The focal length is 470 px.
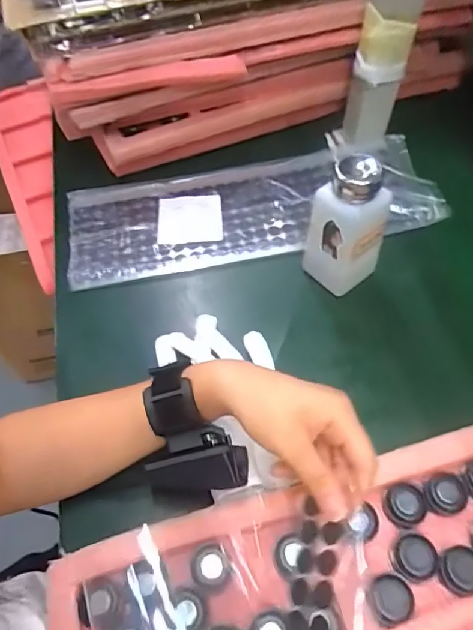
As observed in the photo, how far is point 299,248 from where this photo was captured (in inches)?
19.46

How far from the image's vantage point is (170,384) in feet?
1.020

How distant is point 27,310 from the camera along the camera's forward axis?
0.987 meters

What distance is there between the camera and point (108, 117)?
507mm

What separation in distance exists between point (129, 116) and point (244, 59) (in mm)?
138

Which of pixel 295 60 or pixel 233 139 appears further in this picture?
pixel 233 139

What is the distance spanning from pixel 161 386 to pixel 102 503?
0.398 ft

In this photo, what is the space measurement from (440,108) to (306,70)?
255mm

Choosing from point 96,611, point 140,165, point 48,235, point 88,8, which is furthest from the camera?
point 48,235

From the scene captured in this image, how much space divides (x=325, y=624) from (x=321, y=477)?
0.072m

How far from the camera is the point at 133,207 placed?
21.12 inches

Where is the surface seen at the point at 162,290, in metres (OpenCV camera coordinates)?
(-0.075, -0.024, 0.474)

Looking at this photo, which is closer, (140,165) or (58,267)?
(58,267)

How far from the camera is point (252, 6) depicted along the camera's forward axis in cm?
48.1

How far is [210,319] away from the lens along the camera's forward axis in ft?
1.444

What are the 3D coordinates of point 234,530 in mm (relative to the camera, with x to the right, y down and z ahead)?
(-1, 149, 326)

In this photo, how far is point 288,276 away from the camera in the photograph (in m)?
0.482

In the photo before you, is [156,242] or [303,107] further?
[303,107]

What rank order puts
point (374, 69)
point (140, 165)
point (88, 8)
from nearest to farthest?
1. point (88, 8)
2. point (374, 69)
3. point (140, 165)

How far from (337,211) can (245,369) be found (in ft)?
0.550

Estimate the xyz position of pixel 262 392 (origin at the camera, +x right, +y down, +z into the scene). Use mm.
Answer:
(16, 48, 295)

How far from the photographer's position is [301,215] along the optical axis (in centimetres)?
51.9

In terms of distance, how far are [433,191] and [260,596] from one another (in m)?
0.431
